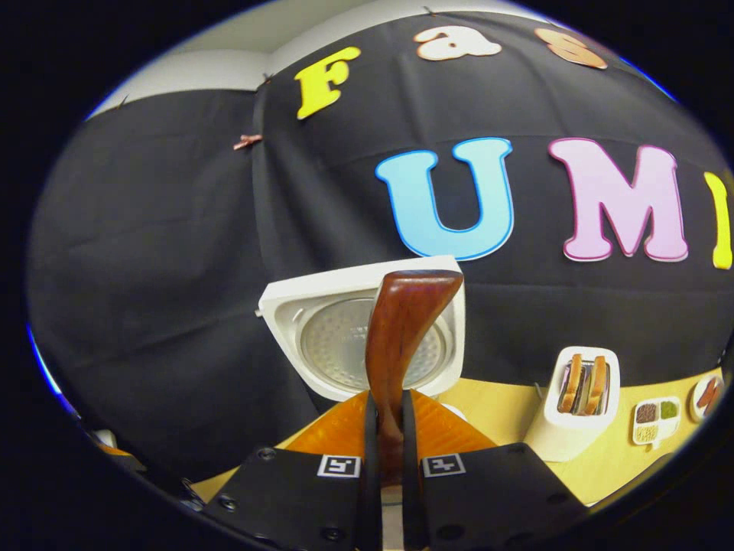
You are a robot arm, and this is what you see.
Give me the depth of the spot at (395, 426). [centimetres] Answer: 9.8
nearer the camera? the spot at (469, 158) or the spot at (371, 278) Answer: spot at (371, 278)
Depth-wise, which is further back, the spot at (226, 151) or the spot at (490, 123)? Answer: spot at (226, 151)
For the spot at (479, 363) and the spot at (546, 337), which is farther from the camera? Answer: spot at (479, 363)
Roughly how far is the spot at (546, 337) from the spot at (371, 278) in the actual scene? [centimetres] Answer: 53.7
